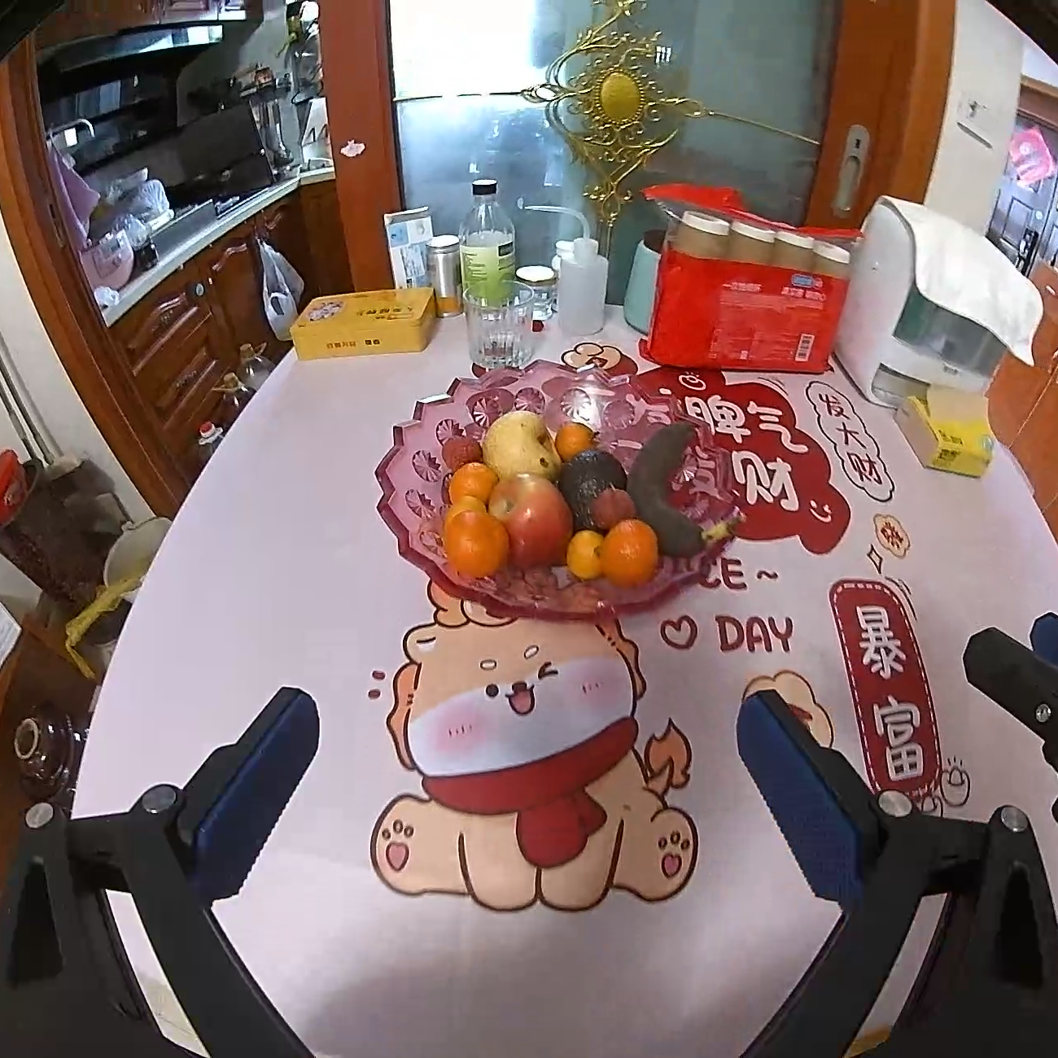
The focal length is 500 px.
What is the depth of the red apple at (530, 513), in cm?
35.9
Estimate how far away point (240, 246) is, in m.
1.29
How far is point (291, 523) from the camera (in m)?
0.42
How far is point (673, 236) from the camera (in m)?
0.46
